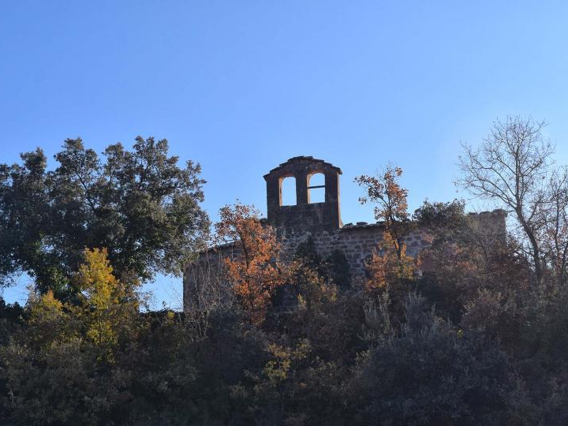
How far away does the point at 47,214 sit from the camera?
23.0 metres

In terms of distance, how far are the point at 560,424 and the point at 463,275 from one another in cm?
582

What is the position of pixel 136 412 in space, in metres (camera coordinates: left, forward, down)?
(3.30, 18.40, 4.47)

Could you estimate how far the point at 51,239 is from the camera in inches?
916

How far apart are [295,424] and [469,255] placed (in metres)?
7.40

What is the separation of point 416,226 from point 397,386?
22.4 ft

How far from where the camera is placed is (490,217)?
900 inches

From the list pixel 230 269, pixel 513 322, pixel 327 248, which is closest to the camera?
pixel 513 322

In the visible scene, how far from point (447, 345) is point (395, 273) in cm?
447

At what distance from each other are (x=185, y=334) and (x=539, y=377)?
8.54 m

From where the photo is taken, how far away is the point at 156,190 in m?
24.1

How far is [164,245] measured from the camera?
78.3ft

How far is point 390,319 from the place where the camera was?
1999 centimetres

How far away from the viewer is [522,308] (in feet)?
59.6

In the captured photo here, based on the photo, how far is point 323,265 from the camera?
24471mm

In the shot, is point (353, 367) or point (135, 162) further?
point (135, 162)

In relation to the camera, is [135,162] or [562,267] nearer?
[562,267]

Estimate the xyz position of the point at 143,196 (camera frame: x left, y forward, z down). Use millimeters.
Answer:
(3969, 23139, -456)

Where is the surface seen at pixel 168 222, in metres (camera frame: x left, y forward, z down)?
(3.31, 23.49, 0.28)

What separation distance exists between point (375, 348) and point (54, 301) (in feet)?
26.3

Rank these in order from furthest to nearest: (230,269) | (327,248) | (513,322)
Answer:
1. (327,248)
2. (230,269)
3. (513,322)

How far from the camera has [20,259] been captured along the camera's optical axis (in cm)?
2349

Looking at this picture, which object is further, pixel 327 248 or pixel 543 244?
pixel 327 248
